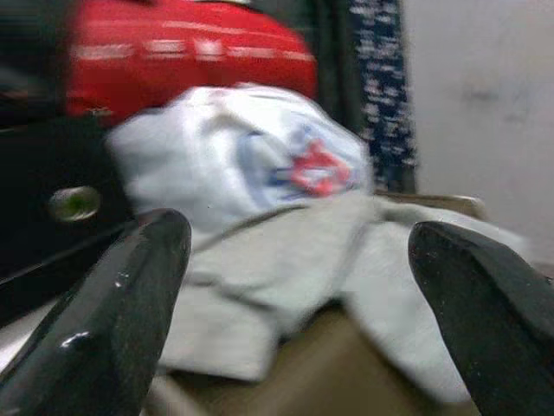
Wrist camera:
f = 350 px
Depth to pixel (x=268, y=158), please. Give it in centimetres. -> 34.6 cm
which of pixel (x=336, y=172) and pixel (x=164, y=244) does the camera see from farther away -> pixel (x=336, y=172)
Could you check which is nearer to the camera, pixel (x=167, y=277) or pixel (x=355, y=47)? -> pixel (x=167, y=277)
4 cm — is pixel (x=496, y=380) closer than that to the camera? -> nope
how far away is pixel (x=481, y=366) from the camera in this shot
Give it in centimetres. -> 7.2 cm
Kindly provide the distance between pixel (x=481, y=366) and pixel (x=164, y=244). Give it in centimetres. -> 7.2 cm
How far is pixel (x=336, y=172) to pixel (x=167, y=277), in centimetres? -> 32.6 cm
